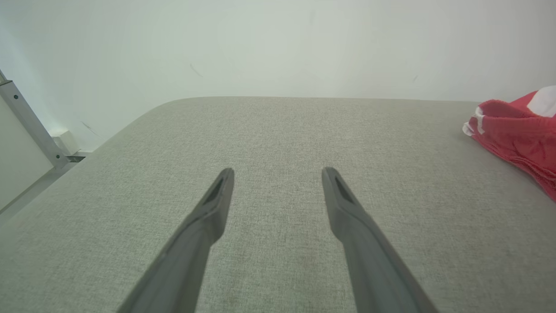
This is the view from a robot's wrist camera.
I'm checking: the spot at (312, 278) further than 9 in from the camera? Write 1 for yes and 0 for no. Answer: 0
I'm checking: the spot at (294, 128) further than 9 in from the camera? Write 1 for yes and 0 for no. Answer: 1
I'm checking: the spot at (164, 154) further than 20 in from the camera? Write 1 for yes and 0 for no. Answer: 0
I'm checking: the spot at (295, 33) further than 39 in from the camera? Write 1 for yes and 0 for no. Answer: 0
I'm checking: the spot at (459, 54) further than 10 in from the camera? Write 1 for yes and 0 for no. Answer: 1
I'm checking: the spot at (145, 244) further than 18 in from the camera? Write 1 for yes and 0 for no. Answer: 0
